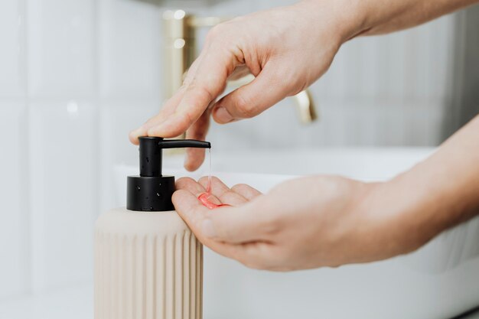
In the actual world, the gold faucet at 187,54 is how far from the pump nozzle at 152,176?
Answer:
~12.8 in
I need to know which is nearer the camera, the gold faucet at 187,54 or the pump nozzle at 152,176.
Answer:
The pump nozzle is in front.
